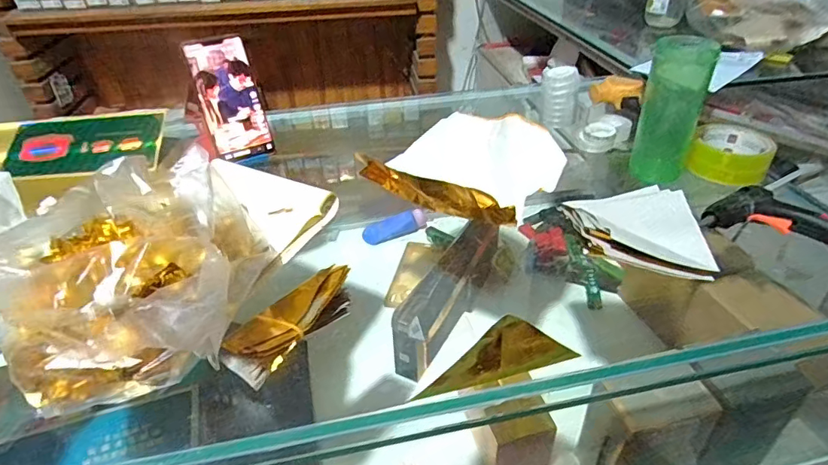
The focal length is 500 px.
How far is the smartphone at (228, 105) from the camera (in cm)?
62.6
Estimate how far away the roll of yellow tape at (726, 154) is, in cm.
61.0
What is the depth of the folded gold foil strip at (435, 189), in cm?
54.1
